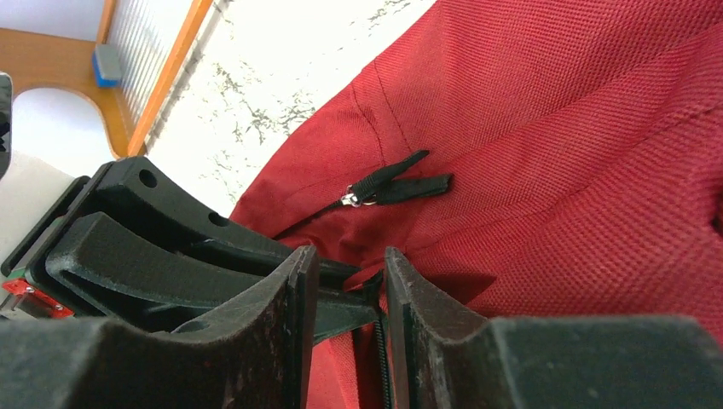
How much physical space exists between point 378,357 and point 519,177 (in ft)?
0.35

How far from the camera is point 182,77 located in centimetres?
40.5

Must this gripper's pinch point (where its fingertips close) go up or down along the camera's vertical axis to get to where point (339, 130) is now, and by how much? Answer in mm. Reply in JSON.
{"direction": "up", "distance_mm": 57}

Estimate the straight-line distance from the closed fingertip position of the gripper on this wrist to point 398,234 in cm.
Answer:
4.3

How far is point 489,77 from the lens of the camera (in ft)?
0.43

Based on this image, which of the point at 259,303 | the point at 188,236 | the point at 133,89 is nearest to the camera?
the point at 259,303

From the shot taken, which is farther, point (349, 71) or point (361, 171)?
point (349, 71)

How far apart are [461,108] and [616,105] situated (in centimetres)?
5.3

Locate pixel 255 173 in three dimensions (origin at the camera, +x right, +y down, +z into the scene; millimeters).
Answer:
(-99, -31, 337)

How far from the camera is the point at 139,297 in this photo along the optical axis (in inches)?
4.70

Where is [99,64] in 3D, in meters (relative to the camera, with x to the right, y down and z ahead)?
(-0.345, -0.186, 0.476)

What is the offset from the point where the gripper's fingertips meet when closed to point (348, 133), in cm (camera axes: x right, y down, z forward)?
(-0.2, -5.5, 3.5)

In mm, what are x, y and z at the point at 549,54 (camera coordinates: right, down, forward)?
(58, -48, 115)

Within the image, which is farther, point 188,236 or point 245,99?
point 245,99

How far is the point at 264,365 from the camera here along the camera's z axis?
0.07 metres

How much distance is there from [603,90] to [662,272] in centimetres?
5.8

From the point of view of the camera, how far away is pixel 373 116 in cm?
17.4

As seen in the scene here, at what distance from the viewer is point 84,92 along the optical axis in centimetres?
49.3

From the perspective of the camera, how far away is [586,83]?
0.363 feet

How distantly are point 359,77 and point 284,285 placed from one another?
117mm

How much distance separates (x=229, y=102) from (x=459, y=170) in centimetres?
26.8

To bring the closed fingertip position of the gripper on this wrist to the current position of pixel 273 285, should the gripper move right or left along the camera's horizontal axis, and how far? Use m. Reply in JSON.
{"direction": "left", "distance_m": 0.019}

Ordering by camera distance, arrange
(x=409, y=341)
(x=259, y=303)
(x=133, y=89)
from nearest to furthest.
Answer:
(x=409, y=341) → (x=259, y=303) → (x=133, y=89)

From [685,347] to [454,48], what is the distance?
5.09 inches

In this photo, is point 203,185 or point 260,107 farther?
point 203,185

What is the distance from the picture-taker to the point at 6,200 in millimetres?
123

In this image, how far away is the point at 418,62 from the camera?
0.502 ft
